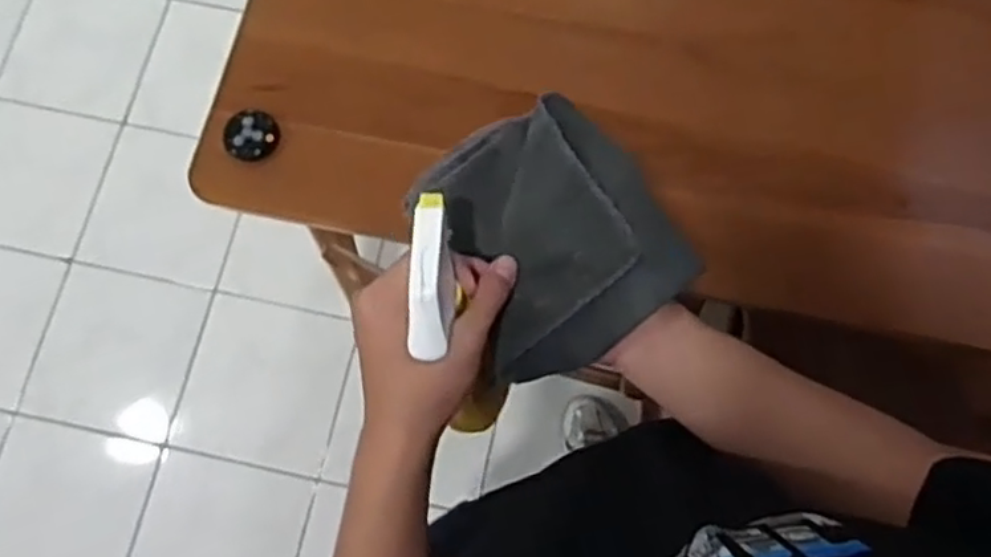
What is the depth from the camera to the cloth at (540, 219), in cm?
56.2
